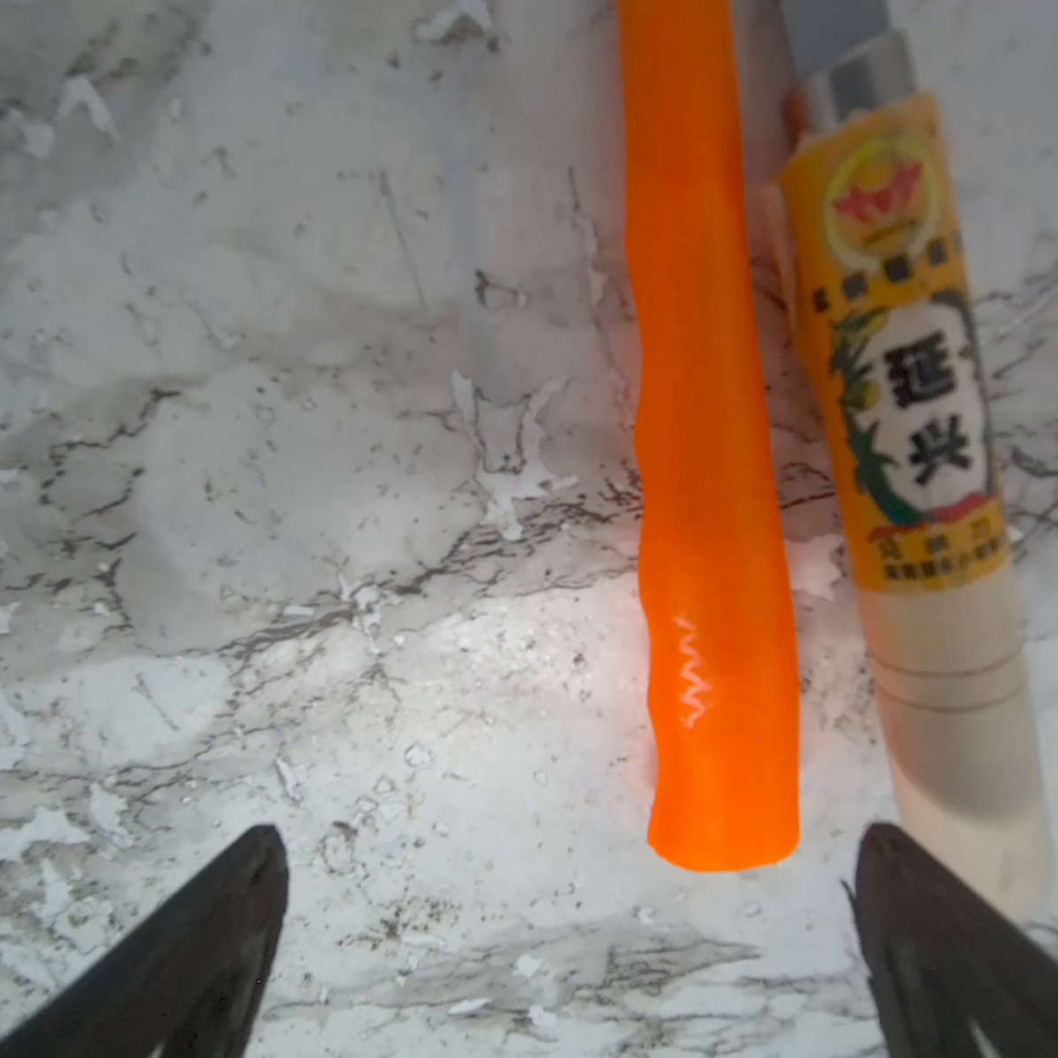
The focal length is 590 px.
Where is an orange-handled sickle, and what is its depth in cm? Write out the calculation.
Location: (712, 548)
Opposite edges: (635, 436), (768, 431)
Apparent span = √((768 - 635)² + (436 - 431)²) = 133 px
Actual span ≈ 2.2 cm
Depth = focal length × actual span / apparent span = 590 × 2.2 / 133 = 9.8 cm
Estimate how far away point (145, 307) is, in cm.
10.4
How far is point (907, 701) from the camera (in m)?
0.101
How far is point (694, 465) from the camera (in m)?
0.100
